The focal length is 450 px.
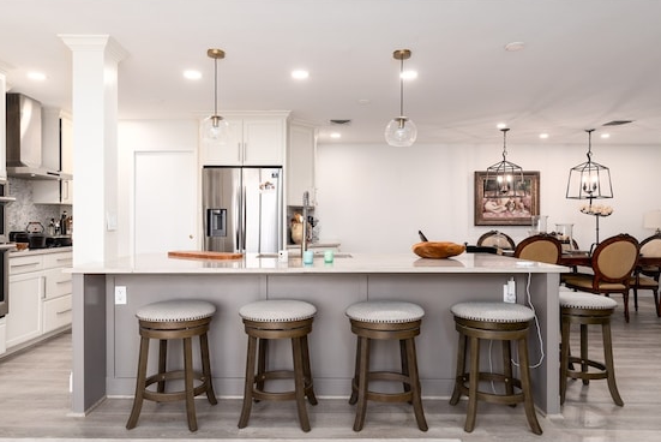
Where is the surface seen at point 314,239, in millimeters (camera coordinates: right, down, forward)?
(-235, 274, 6656)

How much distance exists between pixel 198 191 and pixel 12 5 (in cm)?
294

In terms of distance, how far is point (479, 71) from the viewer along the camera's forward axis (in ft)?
12.2

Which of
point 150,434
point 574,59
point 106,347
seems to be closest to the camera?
point 150,434

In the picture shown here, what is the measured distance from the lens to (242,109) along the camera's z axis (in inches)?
197

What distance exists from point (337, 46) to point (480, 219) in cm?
472

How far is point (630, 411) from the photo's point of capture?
108 inches

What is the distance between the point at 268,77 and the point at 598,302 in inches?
116

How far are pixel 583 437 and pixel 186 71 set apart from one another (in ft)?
12.0

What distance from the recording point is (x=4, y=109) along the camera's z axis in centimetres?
351

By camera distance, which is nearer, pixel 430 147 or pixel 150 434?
pixel 150 434

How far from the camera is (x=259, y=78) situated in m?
3.88

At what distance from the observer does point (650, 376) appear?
3.34 m

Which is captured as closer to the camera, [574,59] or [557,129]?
[574,59]

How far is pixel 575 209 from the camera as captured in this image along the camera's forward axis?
7310 millimetres

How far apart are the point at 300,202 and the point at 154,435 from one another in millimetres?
3711

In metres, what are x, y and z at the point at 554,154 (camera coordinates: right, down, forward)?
(3.53, -1.05, 7.26)

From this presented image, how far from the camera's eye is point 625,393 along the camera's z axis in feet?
9.91

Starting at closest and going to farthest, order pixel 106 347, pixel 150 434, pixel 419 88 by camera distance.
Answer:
pixel 150 434
pixel 106 347
pixel 419 88

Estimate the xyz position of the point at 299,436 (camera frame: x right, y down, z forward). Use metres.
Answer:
(-0.16, 1.12, 2.34)

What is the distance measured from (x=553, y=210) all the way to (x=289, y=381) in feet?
19.5

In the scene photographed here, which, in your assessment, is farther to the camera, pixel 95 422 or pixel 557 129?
pixel 557 129

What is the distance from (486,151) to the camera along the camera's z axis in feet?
23.5
